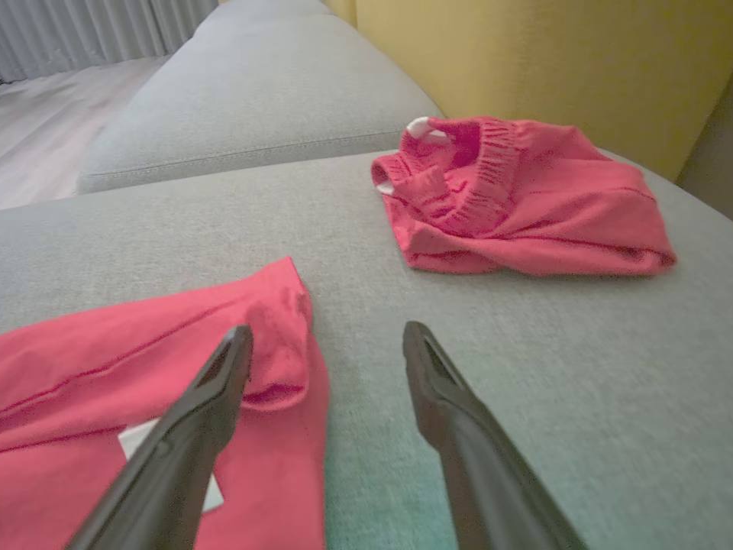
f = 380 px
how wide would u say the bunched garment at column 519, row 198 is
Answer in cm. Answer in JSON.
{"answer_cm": 8.0}
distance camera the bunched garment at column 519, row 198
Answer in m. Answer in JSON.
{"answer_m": 0.207}
